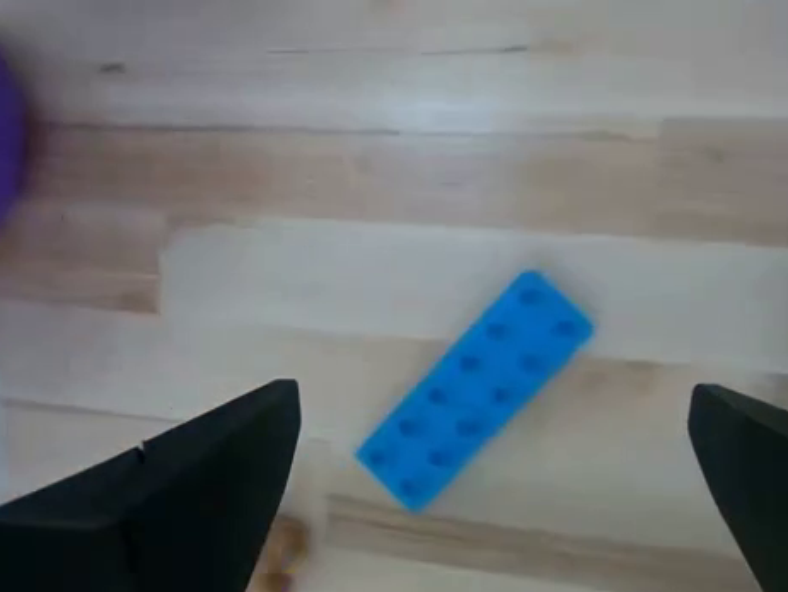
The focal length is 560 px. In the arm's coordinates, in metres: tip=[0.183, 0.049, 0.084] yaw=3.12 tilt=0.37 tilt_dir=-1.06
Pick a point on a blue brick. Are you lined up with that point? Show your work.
Blue brick: at (531, 331)
Where the gripper would land: (525, 351)
Error right in the image ≈ 0.003 m
Error up in the image ≈ 0.008 m
Image right, in the arm's axes = (cos(yaw), sin(yaw)) = (cos(3.12), sin(3.12)) = (-1.000, 0.022)
Image up, in the arm's axes = (-sin(yaw), cos(yaw)) = (-0.022, -1.000)
Move = error right × image right + error up × image up = 0.003 × (-1.000, 0.022) + 0.008 × (-0.022, -1.000) = (-0.003, -0.008) m
Goal = tip + move = (0.183, 0.049) + (-0.003, -0.008) = (0.180, 0.041) m
Distance to move = √((-0.003)² + (-0.008)²) = 0.009 m
Lined up (within 0.02 m)? 0.009 < 0.02, so yes
